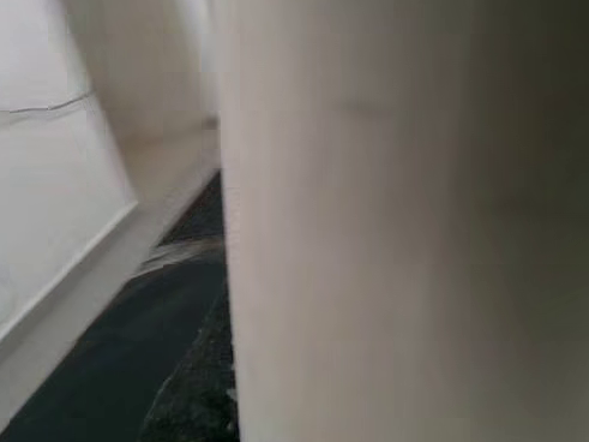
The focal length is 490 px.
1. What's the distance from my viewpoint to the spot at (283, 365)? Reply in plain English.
The camera is separated from the spot at (283, 365) by 0.060 meters.
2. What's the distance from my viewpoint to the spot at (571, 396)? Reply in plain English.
The camera is separated from the spot at (571, 396) by 0.051 meters.
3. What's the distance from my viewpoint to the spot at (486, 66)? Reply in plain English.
The camera is separated from the spot at (486, 66) by 0.043 meters.
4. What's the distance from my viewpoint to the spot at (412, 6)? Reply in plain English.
The camera is separated from the spot at (412, 6) by 0.043 meters.
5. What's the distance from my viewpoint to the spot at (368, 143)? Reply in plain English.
The camera is separated from the spot at (368, 143) by 0.047 meters.
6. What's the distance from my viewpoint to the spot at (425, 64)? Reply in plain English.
The camera is separated from the spot at (425, 64) by 0.044 meters.
